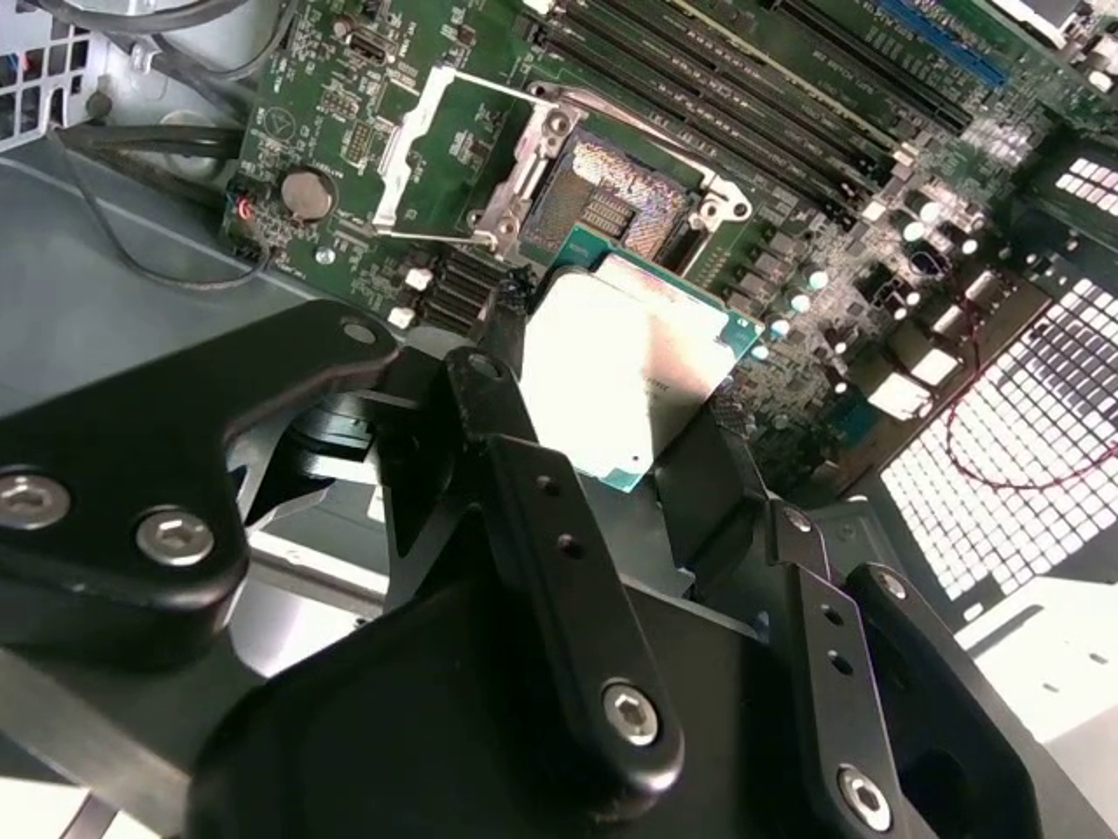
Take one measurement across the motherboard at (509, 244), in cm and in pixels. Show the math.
True size: about 32.5 cm
Endpoints: (234, 244), (1001, 244)
Apparent size = 1001 - 234 = 767 px
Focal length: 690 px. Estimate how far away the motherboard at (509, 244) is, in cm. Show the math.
Depth = focal length * true size / apparent size = 690 * 32.5 / 767 = 29.2 cm
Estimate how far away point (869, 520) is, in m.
0.30
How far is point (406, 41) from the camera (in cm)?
25.4
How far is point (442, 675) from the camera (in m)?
0.07
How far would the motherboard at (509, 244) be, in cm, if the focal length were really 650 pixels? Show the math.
Depth = focal length * true size / apparent size = 650 * 32.5 / 767 = 27.5 cm
